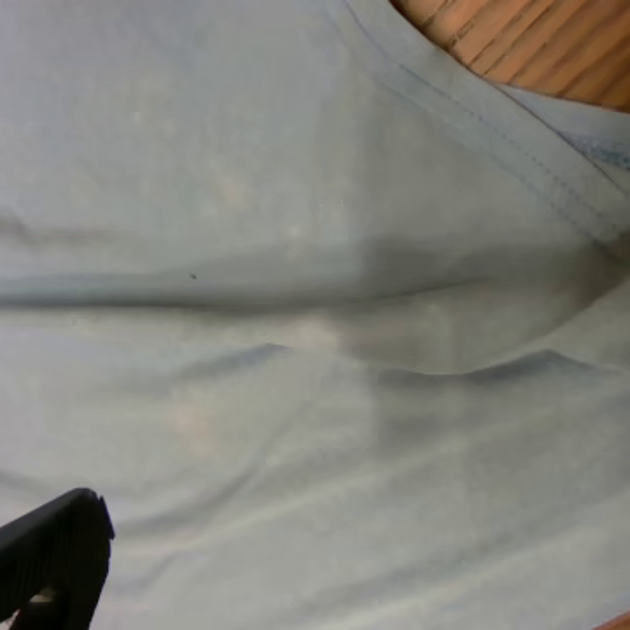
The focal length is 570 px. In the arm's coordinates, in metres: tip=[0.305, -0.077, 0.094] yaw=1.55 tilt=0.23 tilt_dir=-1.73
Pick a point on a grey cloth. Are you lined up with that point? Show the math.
Grey cloth: at (279, 282)
Where the gripper would land: (443, 305)
Gap right in the image ≈ -0.058 m
Gap up in the image ≈ 0.002 m
Image right, in the arm's axes = (cos(yaw), sin(yaw)) = (cos(1.55), sin(1.55)) = (0.021, 1.000)
Image up, in the arm's axes = (-sin(yaw), cos(yaw)) = (-1.000, 0.021)
Move = gap right · image right + gap up · image up = -0.058 · (0.021, 1.000) + 0.002 · (-1.000, 0.021) = (-0.003, -0.058) m
New position = tip + move = (0.305, -0.077) + (-0.003, -0.058) = (0.302, -0.135) m
Distance to move = √((-0.003)² + (-0.058)²) = 0.058 m
Lined up (within 0.02 m)? 0.058 ≥ 0.02, so no
